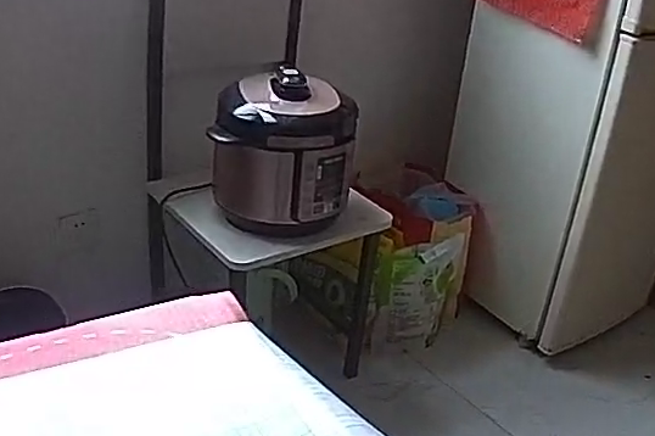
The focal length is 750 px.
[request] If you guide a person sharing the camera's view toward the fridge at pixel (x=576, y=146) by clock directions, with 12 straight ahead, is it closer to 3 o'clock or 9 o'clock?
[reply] 3 o'clock
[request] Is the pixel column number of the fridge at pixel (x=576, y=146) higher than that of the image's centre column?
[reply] yes
